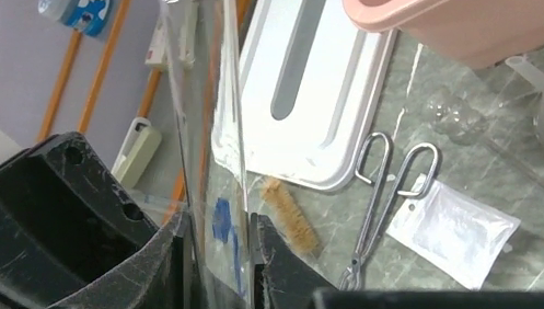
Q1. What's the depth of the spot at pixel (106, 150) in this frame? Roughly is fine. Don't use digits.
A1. seventy-one centimetres

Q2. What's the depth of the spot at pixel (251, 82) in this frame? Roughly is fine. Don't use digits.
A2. fifty-eight centimetres

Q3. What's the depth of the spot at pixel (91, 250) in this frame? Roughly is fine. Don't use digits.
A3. nineteen centimetres

